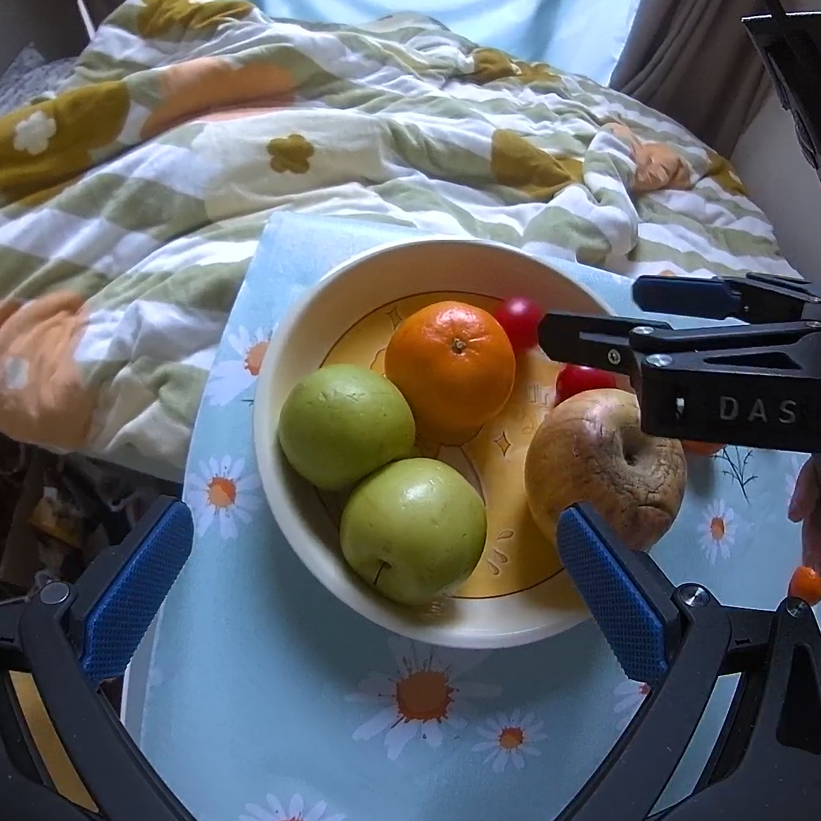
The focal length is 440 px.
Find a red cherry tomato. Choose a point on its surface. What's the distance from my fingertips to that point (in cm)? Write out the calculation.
Where the fingertips would meet: at (376, 490), depth ≈ 13.1 cm
Red cherry tomato: at (518, 314), depth ≈ 21.3 cm
Ahead = object depth − fingertip depth = 21.3 − 13.1 = 8.2 cm
Right of the fingertips ≈ 7.3 cm
Down from the fingertips ≈ -6.7 cm
Distance = √(ahead² + right² + down²) = √(8.2² + 7.3² + (-6.7)²) = 12.9 cm
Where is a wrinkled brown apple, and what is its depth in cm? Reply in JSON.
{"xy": [592, 453], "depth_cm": 14.0}
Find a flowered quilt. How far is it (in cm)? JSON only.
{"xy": [49, 285], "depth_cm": 44.7}
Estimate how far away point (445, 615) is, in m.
0.149
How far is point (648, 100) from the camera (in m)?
0.960
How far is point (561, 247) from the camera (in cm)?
43.5
